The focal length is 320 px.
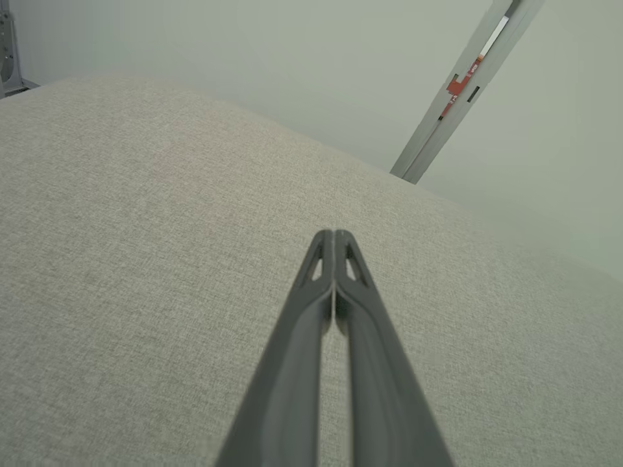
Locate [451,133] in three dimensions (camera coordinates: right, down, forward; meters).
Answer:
(0.321, -0.228, 0.705)

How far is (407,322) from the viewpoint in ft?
0.845

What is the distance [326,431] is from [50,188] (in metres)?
0.253

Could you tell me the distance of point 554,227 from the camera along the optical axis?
0.805m

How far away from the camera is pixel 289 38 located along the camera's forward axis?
64.2cm

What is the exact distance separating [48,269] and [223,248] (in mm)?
107

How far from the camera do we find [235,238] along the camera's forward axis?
25.4 cm

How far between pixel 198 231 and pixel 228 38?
592 millimetres

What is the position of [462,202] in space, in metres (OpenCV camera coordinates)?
(0.391, -0.082, 0.803)

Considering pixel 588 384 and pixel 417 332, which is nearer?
pixel 417 332

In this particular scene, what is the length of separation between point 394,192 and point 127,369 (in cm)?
35.2

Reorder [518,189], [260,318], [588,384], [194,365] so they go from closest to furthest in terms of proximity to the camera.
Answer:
1. [194,365]
2. [260,318]
3. [588,384]
4. [518,189]

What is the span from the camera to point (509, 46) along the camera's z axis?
0.583m

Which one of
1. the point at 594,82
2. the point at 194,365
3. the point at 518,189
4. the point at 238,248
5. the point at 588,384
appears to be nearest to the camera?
the point at 194,365

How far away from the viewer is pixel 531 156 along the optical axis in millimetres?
703

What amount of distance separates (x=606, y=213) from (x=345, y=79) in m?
0.736

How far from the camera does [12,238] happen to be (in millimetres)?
196

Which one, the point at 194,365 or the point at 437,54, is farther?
the point at 437,54

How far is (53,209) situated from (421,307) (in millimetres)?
292

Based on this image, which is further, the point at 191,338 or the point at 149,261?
the point at 149,261

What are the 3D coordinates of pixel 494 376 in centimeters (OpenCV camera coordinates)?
(14.7, 11.6, 25.0)

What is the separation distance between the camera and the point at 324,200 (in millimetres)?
337

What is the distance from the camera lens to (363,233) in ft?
1.040
